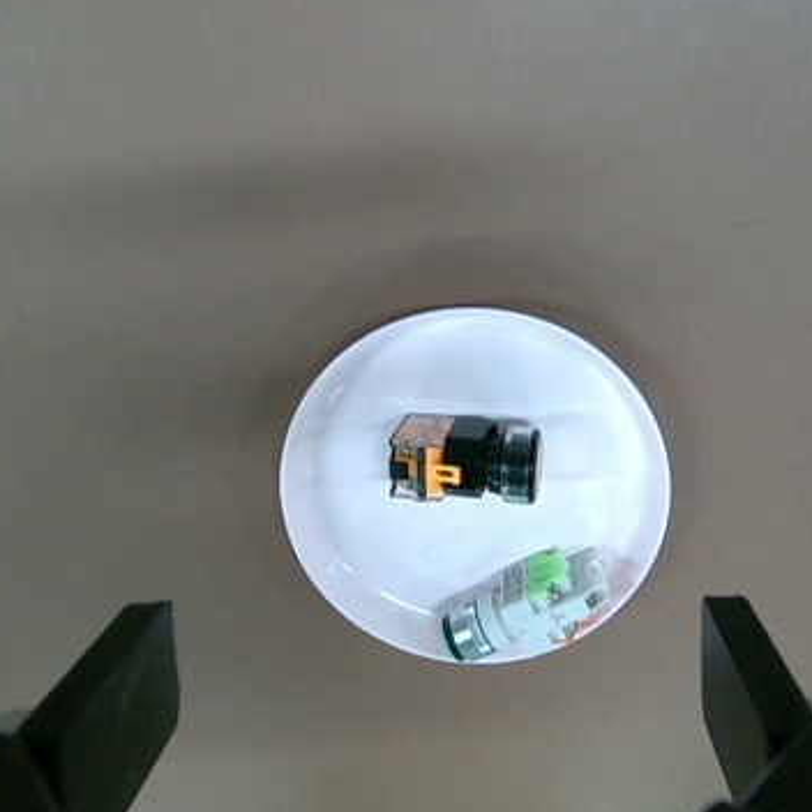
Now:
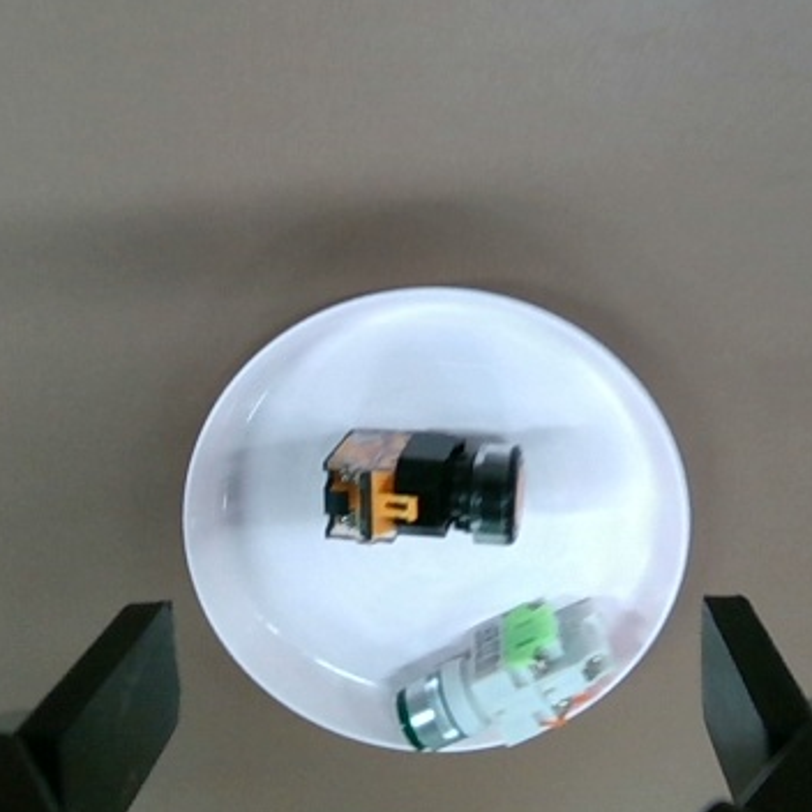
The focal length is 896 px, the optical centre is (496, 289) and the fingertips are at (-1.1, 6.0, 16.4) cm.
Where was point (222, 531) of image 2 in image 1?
[309, 492]
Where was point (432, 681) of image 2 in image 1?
[470, 609]
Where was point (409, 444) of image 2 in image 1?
[454, 425]
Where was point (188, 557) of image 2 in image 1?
[283, 512]
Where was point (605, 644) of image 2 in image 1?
[604, 582]
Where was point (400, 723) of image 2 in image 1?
[445, 640]
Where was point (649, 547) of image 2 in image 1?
[640, 508]
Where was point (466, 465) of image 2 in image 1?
[498, 443]
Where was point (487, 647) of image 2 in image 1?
[513, 583]
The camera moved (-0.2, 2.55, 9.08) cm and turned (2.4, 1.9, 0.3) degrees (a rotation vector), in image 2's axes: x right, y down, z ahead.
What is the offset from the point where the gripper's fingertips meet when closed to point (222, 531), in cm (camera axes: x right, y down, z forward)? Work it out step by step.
Same point in image 1: (309, 492)
Lens distortion: small
Without the rotation = (309, 492) rotated by (-2.4, -1.9, -0.3) degrees = (277, 535)
Disparity in x = 277 − 222 = 55 px
Pixels from centre = 277 − 496 = -219 px
Depth = (focal length × move right − pixels from centre × move ahead) / disparity = (896 × (-0.2) − (-219) × 9.08) / 55 = (-179.2 − (-1988.52)) / 55 = 1809.32 / 55 = 32.9 cm
Right of the camera = (x − centre x) × depth / focal length = (222 − 496) × 32.9 / 896 = -10.1 cm
Down from the camera = (y − centre y) × depth / focal length = (531 − 289) × 32.9 / 896 = 8.9 cm
From the fingertips = (right, down, depth) − fingertips = (-10.1, 8.9, 32.9) − (-1.1, 6.0, 16.4) = (-9.0, 2.9, 16.5) cm
If I closed now, would that point be between the fingertips? no
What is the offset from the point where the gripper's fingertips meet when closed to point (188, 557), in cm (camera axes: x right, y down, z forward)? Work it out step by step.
Same point in image 1: (283, 512)
Lens distortion: small
Without the rotation = (283, 512) rotated by (-2.4, -1.9, -0.3) degrees = (250, 556)
Disparity in x = 250 − 188 = 62 px
Pixels from centre = 250 − 496 = -246 px
Depth = (focal length × move right − pixels from centre × move ahead) / disparity = (896 × (-0.2) − (-246) × 9.08) / 62 = (-179.2 − (-2233.68)) / 62 = 2054.48 / 62 = 33.1 cm
Right of the camera ≈ -11.5 cm
Down from the camera ≈ 10.0 cm
From the fingertips = (right, down, depth) − fingertips = (-11.5, 10.0, 33.1) − (-1.1, 6.0, 16.4) = (-10.4, 4.0, 16.7) cm
If I closed now, would that point be between the fingertips? no
